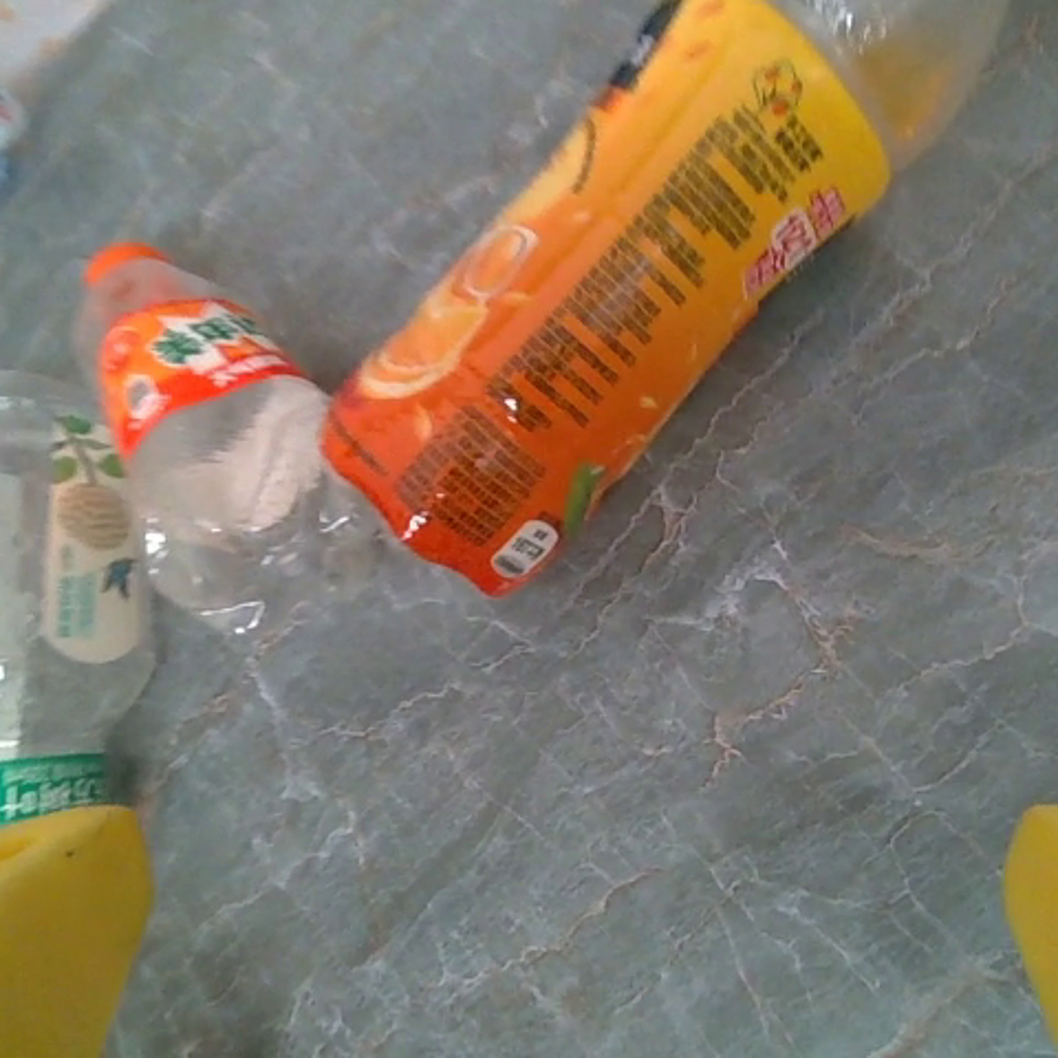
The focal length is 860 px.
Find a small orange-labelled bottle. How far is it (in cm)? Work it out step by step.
Pixel: (192, 397)
Opposite edges: (127, 463), (315, 386)
Span in pixels = sqrt((315 - 127)^2 + (463 - 386)^2) = 203 px
Actual span ≈ 5.0 cm
Depth = focal length * actual span / span in pixels = 860 * 5.0 / 203 = 21.2 cm
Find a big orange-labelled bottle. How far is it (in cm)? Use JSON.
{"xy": [609, 289], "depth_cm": 16.7}
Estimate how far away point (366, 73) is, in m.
0.294
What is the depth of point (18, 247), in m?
0.373
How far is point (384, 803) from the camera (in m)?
0.233
